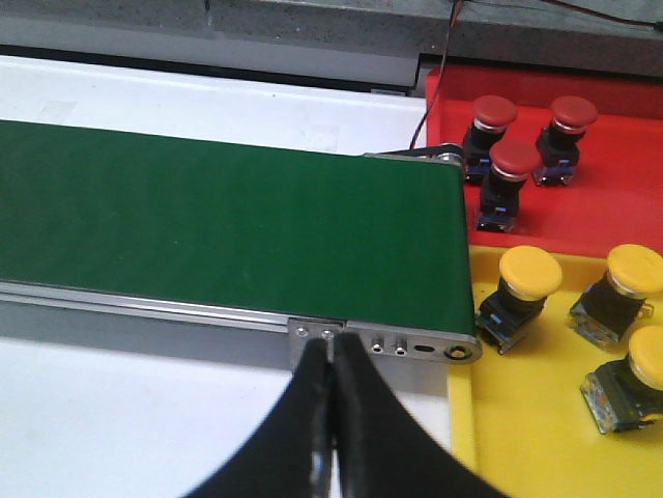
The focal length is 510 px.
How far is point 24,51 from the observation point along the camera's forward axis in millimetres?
602

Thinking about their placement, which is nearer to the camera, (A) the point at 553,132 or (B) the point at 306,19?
(A) the point at 553,132

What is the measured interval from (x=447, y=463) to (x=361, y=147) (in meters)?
0.46

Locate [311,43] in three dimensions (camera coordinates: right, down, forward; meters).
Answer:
(-0.018, -0.203, 0.536)

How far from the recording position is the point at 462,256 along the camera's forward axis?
33.1 centimetres

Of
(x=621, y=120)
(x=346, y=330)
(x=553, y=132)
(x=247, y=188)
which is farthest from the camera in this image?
(x=621, y=120)

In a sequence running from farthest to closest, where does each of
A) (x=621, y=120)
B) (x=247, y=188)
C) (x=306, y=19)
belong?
(x=621, y=120) → (x=306, y=19) → (x=247, y=188)

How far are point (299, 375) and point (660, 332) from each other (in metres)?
0.28

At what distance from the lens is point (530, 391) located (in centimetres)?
34.3

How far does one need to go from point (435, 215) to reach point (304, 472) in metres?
0.30

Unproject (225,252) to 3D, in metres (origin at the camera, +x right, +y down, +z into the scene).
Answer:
(-0.066, 0.010, 0.327)

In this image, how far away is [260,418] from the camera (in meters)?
0.33

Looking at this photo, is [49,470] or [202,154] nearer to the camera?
[49,470]

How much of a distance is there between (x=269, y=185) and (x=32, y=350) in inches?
7.91

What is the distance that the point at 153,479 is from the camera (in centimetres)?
30.5

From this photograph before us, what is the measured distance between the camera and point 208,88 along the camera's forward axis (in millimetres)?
571

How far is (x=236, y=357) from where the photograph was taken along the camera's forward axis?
358 millimetres

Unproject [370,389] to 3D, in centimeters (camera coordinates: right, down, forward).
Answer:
(0.7, 2.6, 8.7)

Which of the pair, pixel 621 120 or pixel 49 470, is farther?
pixel 621 120

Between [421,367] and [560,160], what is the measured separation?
0.754 feet

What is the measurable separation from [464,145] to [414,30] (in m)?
0.13

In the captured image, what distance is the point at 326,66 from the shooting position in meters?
0.57

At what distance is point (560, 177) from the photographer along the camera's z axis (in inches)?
18.30
